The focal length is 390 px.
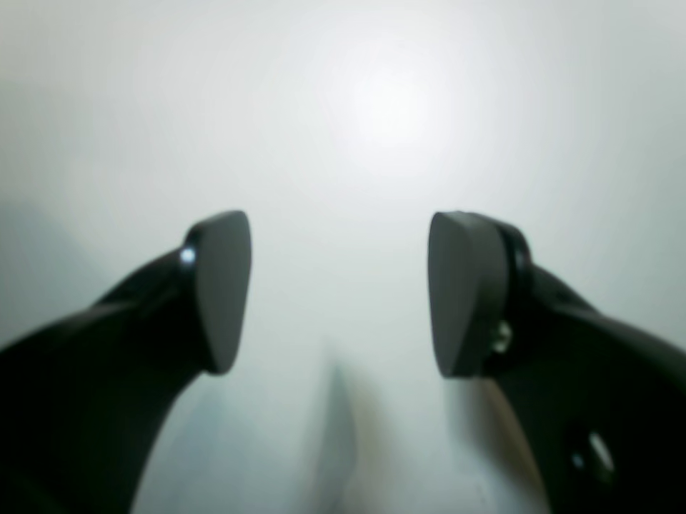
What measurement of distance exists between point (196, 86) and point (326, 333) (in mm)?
188

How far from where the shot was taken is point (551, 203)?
19.8 cm

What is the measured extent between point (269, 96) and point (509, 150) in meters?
0.151

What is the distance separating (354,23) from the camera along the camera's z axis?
24.2cm

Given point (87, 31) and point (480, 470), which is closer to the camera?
point (480, 470)

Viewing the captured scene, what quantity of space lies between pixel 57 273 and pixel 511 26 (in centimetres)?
34.2

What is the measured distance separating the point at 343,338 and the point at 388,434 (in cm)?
5.7

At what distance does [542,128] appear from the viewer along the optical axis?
0.204m

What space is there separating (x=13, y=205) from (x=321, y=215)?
10.07 inches

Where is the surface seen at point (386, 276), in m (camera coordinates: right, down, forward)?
(0.025, 0.011, 0.220)

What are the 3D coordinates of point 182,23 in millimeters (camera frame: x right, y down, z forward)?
(-112, -164, 273)

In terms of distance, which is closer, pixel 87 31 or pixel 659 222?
pixel 659 222

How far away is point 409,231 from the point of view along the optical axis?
0.722 ft

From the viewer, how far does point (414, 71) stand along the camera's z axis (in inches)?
9.00

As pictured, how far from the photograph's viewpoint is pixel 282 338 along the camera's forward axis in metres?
0.236

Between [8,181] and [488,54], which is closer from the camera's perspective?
[488,54]

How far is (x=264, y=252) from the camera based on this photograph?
24.6 centimetres

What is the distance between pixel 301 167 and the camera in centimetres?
24.4

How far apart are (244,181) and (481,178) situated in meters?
0.145

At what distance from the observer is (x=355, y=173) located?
0.233m

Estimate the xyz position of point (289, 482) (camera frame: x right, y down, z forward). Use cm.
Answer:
(-3.1, 13.1, 22.3)
